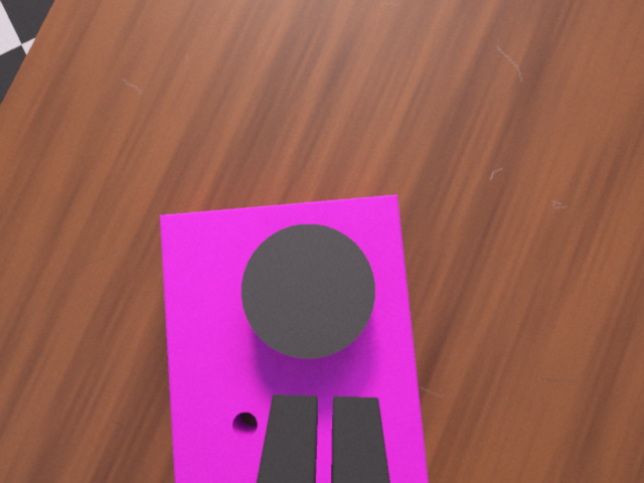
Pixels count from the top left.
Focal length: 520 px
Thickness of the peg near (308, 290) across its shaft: 3 centimeters
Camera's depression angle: 84°
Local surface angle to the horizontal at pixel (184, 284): 0°
